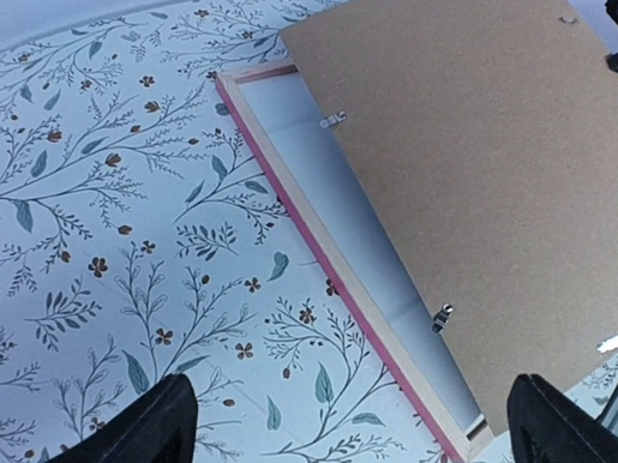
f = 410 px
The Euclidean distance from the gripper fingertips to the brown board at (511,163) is 26.7 cm.
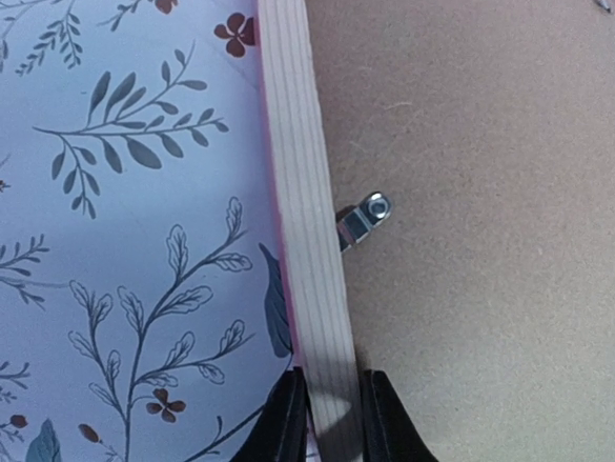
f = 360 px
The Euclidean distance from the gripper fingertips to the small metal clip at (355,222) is 5.0 cm.
